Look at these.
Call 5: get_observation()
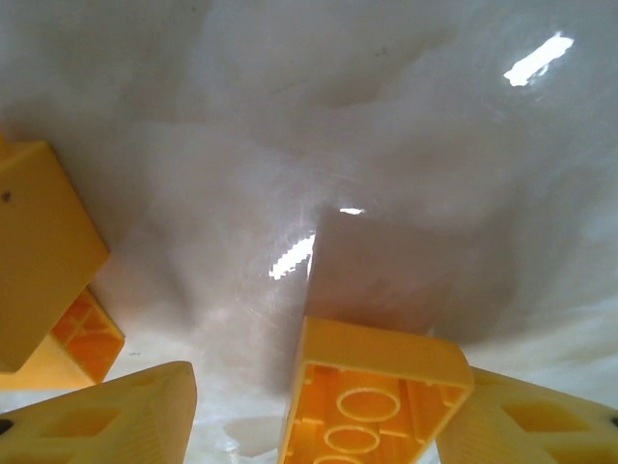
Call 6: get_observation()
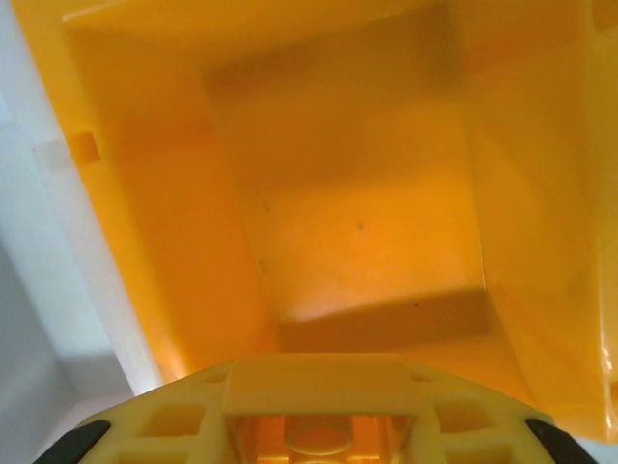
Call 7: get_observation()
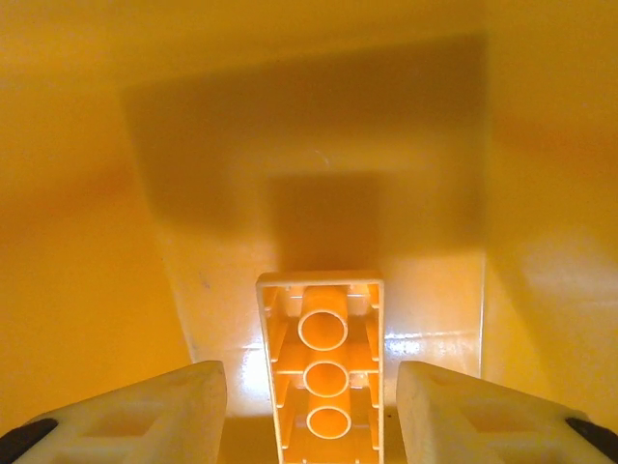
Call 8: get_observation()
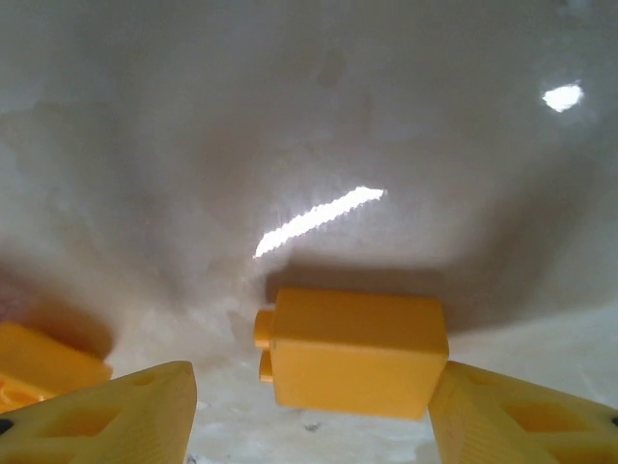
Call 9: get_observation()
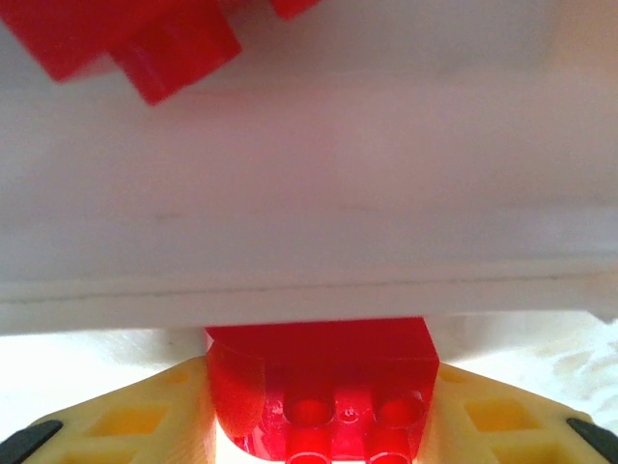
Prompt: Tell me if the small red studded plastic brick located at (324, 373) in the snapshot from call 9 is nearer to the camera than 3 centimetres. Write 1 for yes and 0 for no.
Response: 0

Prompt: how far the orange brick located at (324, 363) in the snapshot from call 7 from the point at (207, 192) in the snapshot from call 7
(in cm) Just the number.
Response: 6.0

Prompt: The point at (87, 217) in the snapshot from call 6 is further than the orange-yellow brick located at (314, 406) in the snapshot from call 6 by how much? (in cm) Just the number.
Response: 3.0

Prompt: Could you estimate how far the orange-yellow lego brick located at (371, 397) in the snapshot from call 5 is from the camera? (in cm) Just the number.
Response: 8.2

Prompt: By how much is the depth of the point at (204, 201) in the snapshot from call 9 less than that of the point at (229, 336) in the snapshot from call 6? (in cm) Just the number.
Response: 6.4

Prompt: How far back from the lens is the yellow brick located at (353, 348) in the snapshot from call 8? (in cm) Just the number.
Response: 8.1

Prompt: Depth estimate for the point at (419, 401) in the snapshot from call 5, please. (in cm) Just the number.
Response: 8.2

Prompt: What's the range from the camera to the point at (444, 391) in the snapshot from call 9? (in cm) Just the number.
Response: 7.3

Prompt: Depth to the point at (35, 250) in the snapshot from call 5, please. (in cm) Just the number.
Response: 7.0

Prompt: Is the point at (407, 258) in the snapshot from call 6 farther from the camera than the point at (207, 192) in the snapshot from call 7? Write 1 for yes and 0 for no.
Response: 1

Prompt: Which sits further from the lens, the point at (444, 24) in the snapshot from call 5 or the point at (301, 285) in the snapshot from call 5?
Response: point at (301, 285) in the snapshot from call 5

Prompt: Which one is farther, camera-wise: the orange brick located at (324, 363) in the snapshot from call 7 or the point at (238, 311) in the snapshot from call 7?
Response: point at (238, 311) in the snapshot from call 7

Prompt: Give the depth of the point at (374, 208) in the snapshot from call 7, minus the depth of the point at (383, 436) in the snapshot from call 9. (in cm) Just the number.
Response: 3.7

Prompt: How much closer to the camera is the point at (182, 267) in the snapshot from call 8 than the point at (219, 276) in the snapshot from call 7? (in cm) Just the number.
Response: 2.9

